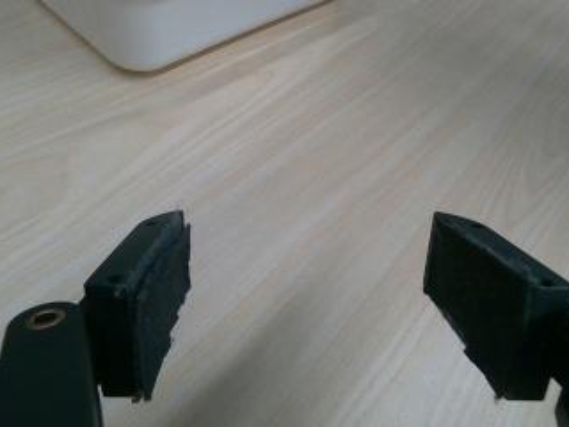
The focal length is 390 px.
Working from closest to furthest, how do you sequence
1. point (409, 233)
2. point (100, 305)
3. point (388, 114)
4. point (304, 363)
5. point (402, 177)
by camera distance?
point (100, 305), point (304, 363), point (409, 233), point (402, 177), point (388, 114)

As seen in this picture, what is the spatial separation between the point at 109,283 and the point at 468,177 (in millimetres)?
221

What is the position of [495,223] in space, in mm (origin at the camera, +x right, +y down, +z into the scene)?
(117, 5, 217)

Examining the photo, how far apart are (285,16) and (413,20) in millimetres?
118

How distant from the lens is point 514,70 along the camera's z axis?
0.318m

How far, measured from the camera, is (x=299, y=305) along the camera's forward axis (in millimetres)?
165

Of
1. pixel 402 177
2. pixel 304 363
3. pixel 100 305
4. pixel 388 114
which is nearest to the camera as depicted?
pixel 100 305

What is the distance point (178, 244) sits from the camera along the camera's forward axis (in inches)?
3.51

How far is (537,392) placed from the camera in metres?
0.075

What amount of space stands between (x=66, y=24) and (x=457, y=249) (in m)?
0.256

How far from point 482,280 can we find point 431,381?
9.8 cm

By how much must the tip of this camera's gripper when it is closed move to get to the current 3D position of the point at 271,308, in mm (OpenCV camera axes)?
(-13, 33, 48)

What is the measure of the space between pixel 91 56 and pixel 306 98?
0.130 m

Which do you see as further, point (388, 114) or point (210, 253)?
point (388, 114)

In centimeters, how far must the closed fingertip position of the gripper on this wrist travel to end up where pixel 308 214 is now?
7.9

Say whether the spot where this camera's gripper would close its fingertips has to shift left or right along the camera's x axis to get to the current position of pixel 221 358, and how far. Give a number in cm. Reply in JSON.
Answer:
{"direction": "left", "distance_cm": 3.1}

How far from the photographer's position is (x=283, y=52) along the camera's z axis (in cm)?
26.2

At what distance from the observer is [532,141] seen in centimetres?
26.7

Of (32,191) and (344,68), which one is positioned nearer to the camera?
(32,191)

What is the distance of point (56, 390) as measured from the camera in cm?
5.2

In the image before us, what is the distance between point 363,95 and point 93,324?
228 mm

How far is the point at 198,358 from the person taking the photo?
0.143m

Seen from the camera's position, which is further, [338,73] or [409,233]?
[338,73]

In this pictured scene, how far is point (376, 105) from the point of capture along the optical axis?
0.825 feet

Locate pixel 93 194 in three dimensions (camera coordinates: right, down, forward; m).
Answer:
(-0.087, -0.008, 0.171)

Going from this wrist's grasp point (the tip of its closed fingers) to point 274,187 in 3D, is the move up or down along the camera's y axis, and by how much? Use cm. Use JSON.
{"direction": "up", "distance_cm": 2.0}

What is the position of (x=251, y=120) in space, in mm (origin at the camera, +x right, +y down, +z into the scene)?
(-19, -53, 220)
